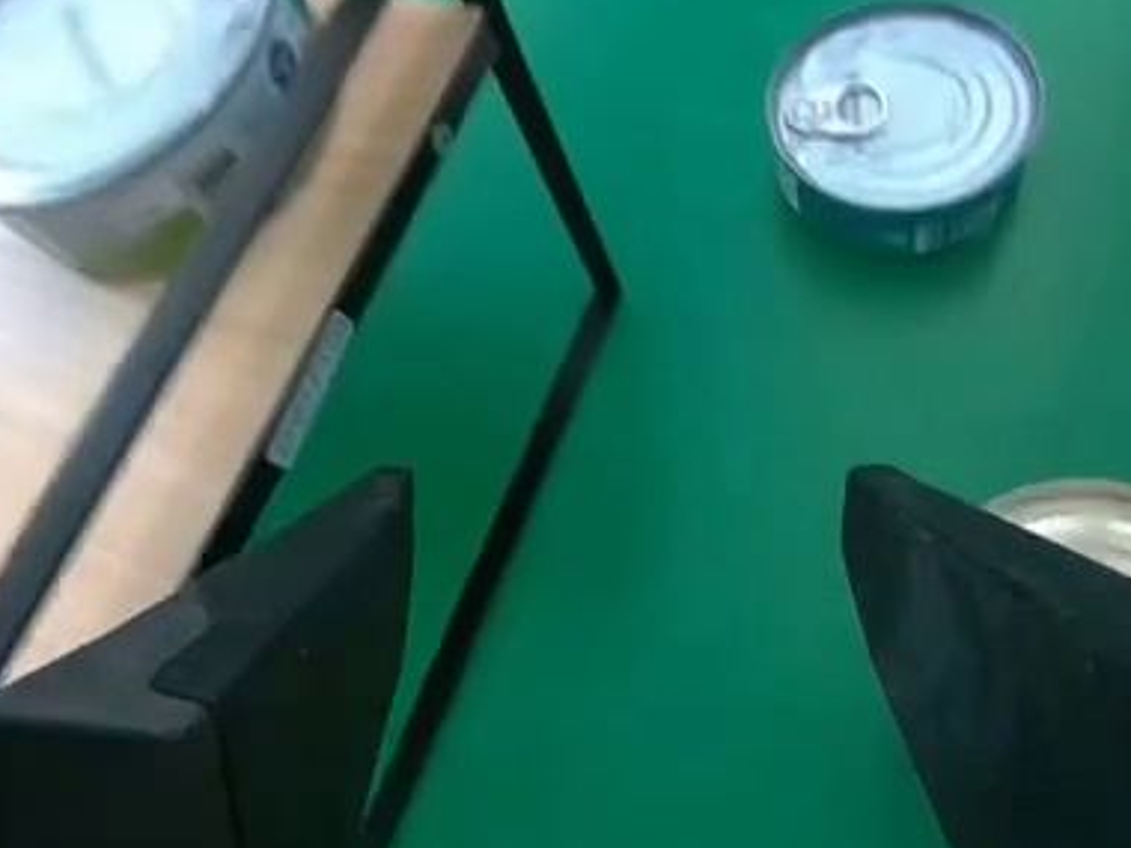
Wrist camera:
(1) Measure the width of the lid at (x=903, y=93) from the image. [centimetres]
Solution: 8.3 cm.
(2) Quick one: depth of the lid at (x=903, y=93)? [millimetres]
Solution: 315 mm.
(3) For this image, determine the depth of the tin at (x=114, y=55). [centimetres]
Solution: 20.0 cm.
